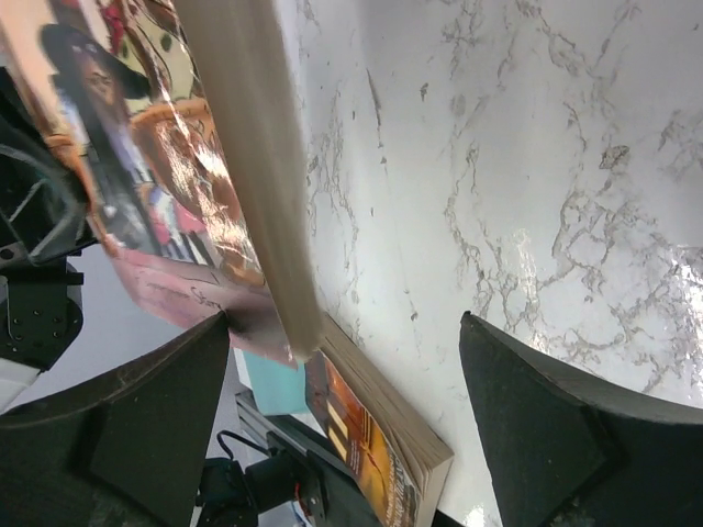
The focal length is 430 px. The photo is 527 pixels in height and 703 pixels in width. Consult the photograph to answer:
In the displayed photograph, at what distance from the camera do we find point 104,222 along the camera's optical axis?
0.183 meters

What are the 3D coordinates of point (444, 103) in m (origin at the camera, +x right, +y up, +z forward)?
(0.057, 0.096, 0.256)

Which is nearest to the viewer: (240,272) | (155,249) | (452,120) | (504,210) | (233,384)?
(240,272)

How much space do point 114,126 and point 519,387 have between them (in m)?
0.145

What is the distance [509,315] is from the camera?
0.789 feet

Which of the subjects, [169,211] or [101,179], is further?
[101,179]

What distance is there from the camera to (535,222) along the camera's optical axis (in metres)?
0.216

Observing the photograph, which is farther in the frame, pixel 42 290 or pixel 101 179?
pixel 42 290

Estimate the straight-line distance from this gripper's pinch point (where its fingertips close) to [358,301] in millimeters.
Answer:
234

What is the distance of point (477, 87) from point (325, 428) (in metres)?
0.365

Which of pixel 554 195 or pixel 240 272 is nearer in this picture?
pixel 240 272

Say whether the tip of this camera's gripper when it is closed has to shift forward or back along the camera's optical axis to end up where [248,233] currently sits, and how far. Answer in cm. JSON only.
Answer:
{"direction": "back", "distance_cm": 3.4}

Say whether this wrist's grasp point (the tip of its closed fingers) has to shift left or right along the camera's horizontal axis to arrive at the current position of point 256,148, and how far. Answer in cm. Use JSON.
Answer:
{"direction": "left", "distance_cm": 2.2}

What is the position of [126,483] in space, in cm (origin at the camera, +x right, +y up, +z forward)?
(-4.2, -4.1, 8.0)

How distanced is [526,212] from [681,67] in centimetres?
8.5

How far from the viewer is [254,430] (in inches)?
30.89

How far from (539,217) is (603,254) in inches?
1.39

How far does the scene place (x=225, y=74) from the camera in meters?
0.103

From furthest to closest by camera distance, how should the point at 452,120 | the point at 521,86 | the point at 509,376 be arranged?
the point at 452,120 > the point at 521,86 > the point at 509,376

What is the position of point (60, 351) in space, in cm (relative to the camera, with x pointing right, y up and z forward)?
(-22.6, -6.9, 33.3)

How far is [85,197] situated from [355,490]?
0.397 m

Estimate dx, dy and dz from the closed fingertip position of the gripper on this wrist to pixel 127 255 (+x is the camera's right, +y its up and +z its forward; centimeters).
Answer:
(-9.3, 2.5, 3.4)

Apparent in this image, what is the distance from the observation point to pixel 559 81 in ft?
0.634

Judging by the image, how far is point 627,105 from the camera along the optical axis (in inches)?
6.74

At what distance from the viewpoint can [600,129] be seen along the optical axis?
0.596 feet

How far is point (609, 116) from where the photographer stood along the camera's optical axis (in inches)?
7.00

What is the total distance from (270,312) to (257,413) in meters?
0.689
